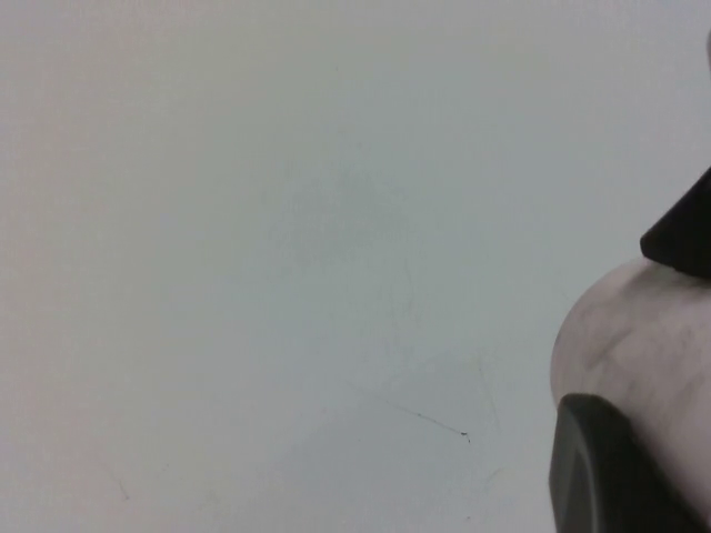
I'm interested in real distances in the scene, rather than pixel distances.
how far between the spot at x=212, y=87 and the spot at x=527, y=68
Around 7 inches, point to point.
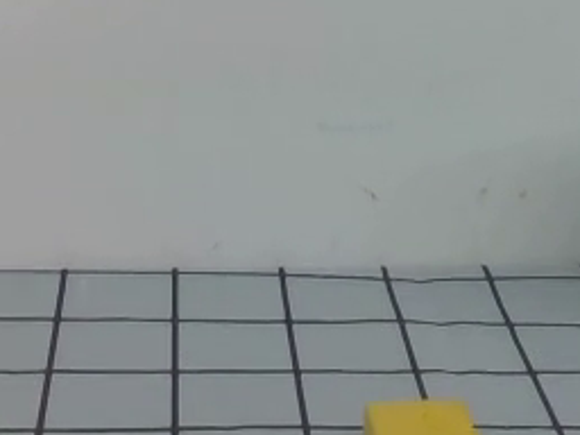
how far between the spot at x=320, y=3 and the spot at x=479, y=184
Around 5 inches, point to point.
